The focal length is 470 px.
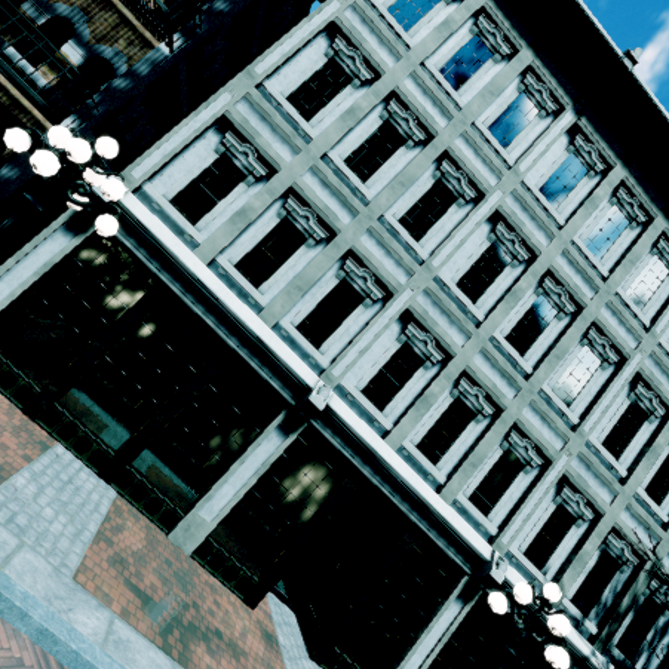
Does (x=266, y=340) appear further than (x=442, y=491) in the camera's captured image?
No

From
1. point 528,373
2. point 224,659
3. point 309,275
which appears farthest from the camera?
point 528,373

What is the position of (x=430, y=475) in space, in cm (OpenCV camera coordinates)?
(193, 280, 969)

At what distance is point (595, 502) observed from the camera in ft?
34.8

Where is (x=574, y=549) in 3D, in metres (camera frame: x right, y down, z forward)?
(5.19, 4.62, 10.57)

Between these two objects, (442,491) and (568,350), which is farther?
(568,350)

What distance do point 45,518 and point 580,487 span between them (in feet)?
33.0

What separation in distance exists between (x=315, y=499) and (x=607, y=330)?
745 cm

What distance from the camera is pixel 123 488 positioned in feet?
26.7

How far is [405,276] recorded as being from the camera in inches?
373

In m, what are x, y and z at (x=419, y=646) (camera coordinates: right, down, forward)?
(1.62, 5.95, 9.41)

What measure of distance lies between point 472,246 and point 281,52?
17.7 ft

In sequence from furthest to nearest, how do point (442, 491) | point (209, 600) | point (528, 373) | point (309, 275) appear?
1. point (528, 373)
2. point (442, 491)
3. point (309, 275)
4. point (209, 600)

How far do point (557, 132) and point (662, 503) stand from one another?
8840mm

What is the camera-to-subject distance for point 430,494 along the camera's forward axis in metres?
9.39

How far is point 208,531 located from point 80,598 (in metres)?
3.42

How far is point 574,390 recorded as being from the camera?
35.1ft

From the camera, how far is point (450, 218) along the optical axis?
990 centimetres

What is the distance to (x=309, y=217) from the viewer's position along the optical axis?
8.96 m

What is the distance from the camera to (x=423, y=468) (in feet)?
31.8

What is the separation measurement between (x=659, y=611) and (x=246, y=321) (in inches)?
453

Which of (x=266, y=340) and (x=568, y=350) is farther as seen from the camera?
(x=568, y=350)

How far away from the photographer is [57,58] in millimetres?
8682
